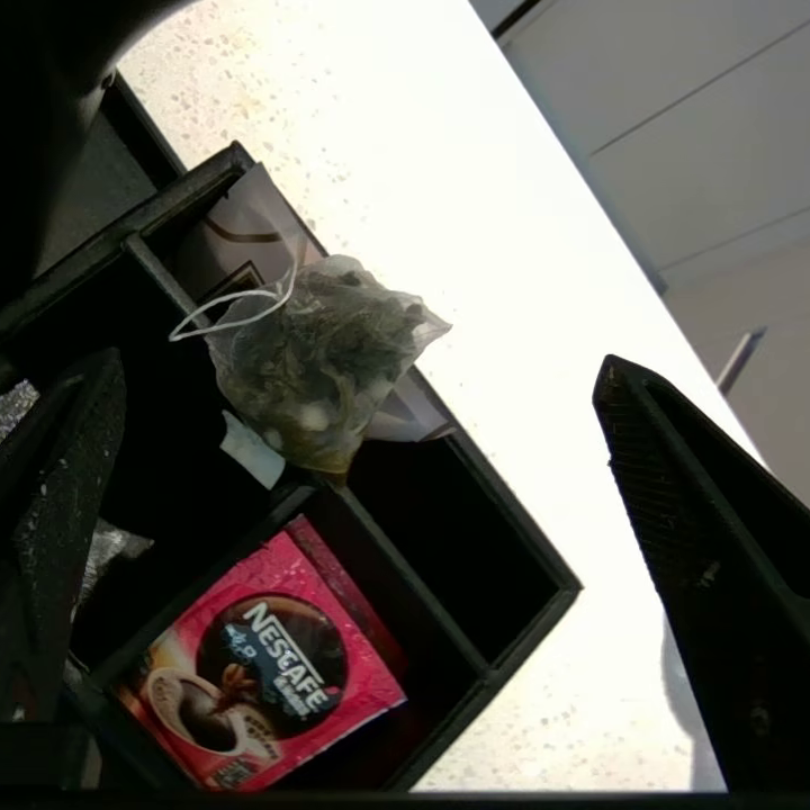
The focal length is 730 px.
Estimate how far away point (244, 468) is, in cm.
21.5
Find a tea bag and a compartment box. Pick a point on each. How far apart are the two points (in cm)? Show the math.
Tea bag: at (323, 360), depth ≈ 17.2 cm
Compartment box: at (302, 541), depth ≈ 22.3 cm
Gap in the image plane ≈ 5.2 cm
Depth gap = 22.3 − 17.2 = 5.1 cm
Total distance = √(gap in the image plane² + depth gap²) = √(5.2² + 5.1²) = 7.3 cm
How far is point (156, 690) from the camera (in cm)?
22.0
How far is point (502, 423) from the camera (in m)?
0.352
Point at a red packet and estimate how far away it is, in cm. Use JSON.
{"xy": [268, 685], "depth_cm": 22.0}
